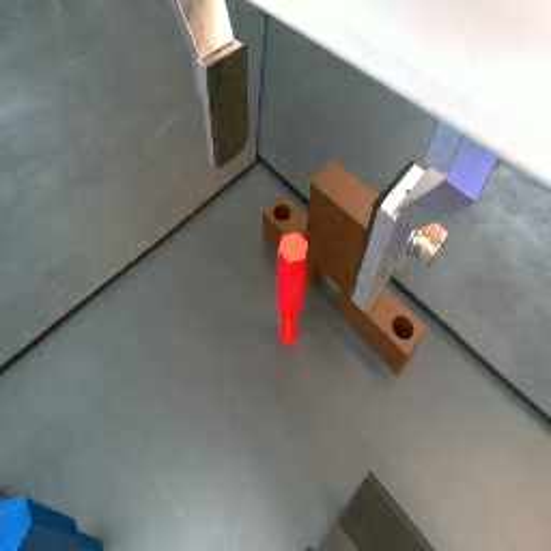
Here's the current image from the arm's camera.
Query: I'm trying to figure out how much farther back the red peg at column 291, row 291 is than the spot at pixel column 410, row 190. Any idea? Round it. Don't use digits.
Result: Sixteen centimetres
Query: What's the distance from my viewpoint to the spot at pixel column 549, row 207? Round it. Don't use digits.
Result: Twenty-nine centimetres
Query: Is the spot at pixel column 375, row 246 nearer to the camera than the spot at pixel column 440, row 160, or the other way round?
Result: The spot at pixel column 440, row 160
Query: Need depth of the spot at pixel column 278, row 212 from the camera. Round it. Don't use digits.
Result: Thirty-seven centimetres
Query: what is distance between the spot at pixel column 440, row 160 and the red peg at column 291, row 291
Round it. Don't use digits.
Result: Eighteen centimetres
